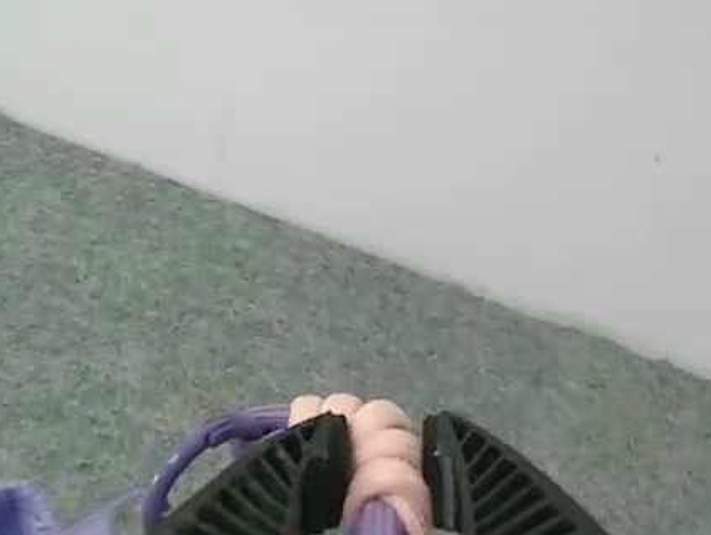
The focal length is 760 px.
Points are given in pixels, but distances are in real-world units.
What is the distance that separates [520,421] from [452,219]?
130mm

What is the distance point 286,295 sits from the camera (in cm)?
41.8

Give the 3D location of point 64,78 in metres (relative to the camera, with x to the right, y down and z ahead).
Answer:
(-0.163, -0.107, 0.454)

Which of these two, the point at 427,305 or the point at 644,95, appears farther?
the point at 427,305

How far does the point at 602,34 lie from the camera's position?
35.5cm

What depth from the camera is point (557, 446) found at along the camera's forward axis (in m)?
0.387

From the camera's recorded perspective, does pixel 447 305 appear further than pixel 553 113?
Yes

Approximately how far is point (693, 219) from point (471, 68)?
154 mm

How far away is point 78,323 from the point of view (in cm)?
37.8

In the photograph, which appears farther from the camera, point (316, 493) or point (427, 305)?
point (427, 305)

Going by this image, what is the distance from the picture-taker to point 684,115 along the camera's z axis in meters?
0.372

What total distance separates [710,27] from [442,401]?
0.222m

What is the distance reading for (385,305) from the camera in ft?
1.403

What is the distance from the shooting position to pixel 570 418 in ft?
1.321

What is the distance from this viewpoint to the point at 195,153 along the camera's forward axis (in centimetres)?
46.7

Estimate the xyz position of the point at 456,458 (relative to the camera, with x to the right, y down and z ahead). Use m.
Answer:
(0.015, 0.028, 0.109)

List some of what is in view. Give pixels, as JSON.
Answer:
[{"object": "pink-and-purple looped cord", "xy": [375, 510]}]

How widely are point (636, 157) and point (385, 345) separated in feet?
0.554
